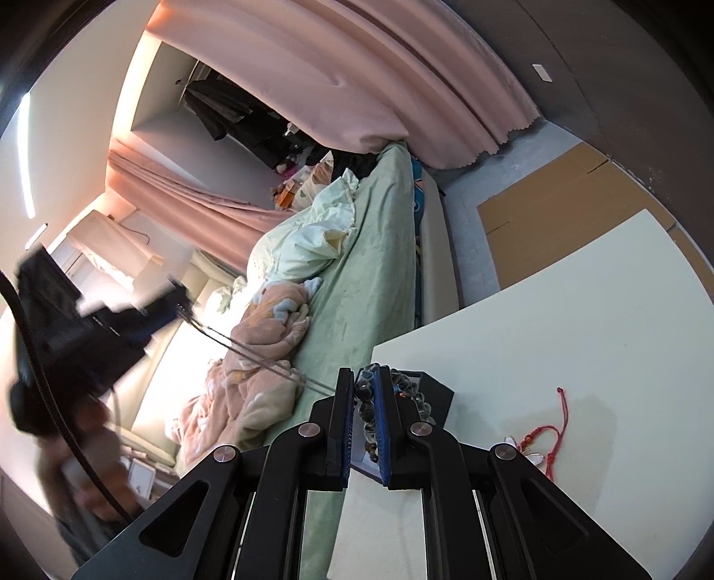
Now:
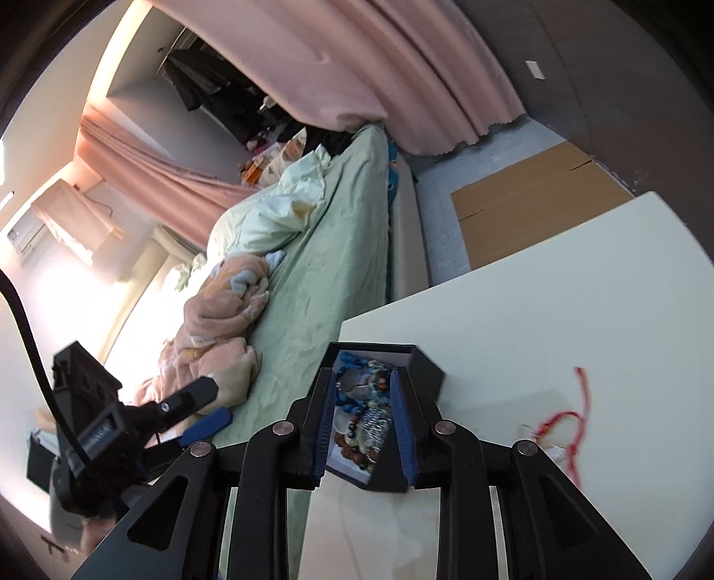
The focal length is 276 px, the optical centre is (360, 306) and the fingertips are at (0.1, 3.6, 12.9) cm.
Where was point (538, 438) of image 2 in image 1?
[522, 447]
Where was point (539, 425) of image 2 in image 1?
[524, 437]
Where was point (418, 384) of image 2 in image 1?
[426, 401]
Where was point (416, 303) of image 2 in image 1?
[438, 329]
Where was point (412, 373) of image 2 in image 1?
[423, 395]
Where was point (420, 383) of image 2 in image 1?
[431, 403]
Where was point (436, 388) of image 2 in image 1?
[446, 406]
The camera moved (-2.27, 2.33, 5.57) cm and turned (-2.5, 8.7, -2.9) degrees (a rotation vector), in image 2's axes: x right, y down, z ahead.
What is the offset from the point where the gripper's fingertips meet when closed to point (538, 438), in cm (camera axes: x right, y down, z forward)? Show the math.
In image 1: (522, 447)
Lens distortion: large, but it mostly cancels out here
Without the rotation = (522, 447) rotated by (2.5, -8.7, 2.9) degrees = (461, 429)
Parallax in x = 461 − 538 = -77 px
Pixels from centre = 461 − 360 = 101 px
Depth = (focal length × move right − pixels from centre × move ahead) ÷ parallax = (276 × (-2.27) − 101 × 5.57) ÷ (-77) = (-626.52 − 562.57) ÷ (-77) = -1189.09 ÷ (-77) = 15.4 cm
Right of the camera ≈ 13.1 cm
Down from the camera ≈ 9.6 cm
From the fingertips = (right, down, depth) − fingertips = (13.1, 9.6, 15.4) − (0.1, 3.6, 12.9) = (13.0, 6.0, 2.5) cm
Between the fingers? no
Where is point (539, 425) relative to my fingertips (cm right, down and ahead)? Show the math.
In image 1: (524, 437)
Lens distortion: large, but it mostly cancels out here
Without the rotation = (524, 437) rotated by (2.5, -8.7, 2.9) degrees = (463, 420)
Parallax in x = 463 − 539 = -76 px
Pixels from centre = 463 − 360 = 103 px
Depth = (focal length × move right − pixels from centre × move ahead) ÷ parallax = (276 × (-2.27) − 103 × 5.57) ÷ (-76) = (-626.52 − 573.71) ÷ (-76) = -1200.23 ÷ (-76) = 15.8 cm
Right of the camera ≈ 13.2 cm
Down from the camera ≈ 8.8 cm
From the fingertips = (right, down, depth) − fingertips = (13.2, 8.8, 15.8) − (0.1, 3.6, 12.9) = (13.1, 5.2, 2.9) cm
Between the fingers? no
